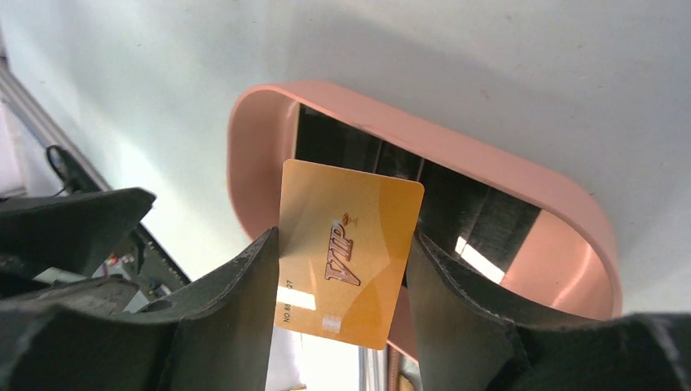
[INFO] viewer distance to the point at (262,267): 4 in
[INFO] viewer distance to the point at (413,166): 7 in
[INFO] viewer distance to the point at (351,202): 5 in
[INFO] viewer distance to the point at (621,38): 5 in
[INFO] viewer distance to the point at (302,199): 5 in
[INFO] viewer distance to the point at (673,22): 4 in
